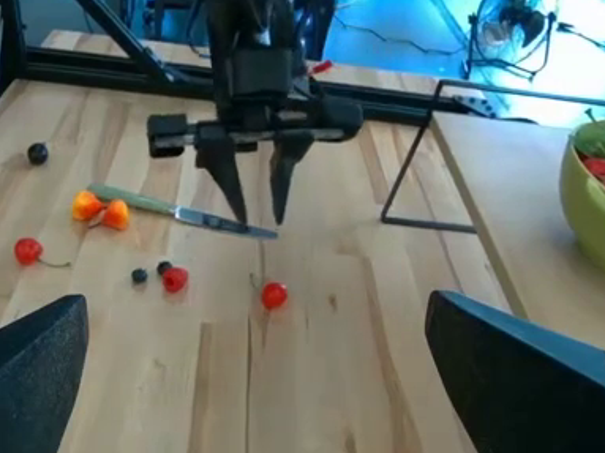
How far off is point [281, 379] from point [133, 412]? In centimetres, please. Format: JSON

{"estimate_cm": 12.7}

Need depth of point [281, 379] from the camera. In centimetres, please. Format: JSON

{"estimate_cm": 43.8}

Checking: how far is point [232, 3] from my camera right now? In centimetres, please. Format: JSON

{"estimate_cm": 39.4}

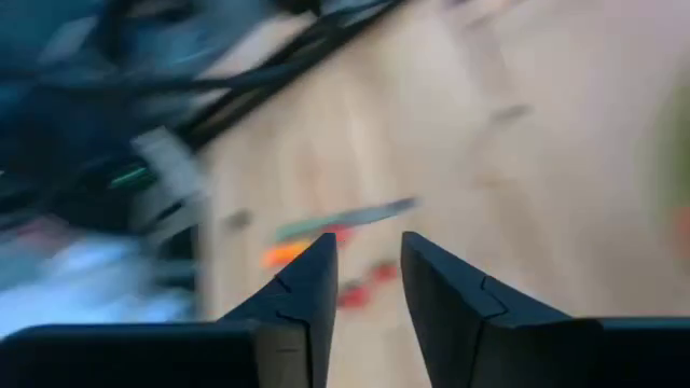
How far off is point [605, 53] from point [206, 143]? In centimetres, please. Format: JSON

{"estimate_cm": 62.3}

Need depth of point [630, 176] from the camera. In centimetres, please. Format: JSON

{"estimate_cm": 30.0}

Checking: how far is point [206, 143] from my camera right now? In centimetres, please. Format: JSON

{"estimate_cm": 67.9}

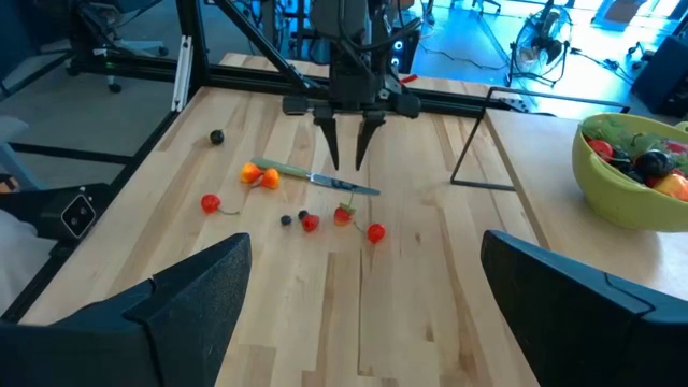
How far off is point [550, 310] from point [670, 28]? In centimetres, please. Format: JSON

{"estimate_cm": 511.4}

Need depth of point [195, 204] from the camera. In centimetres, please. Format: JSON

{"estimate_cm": 50.8}

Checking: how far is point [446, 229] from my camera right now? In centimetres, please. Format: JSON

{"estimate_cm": 52.4}

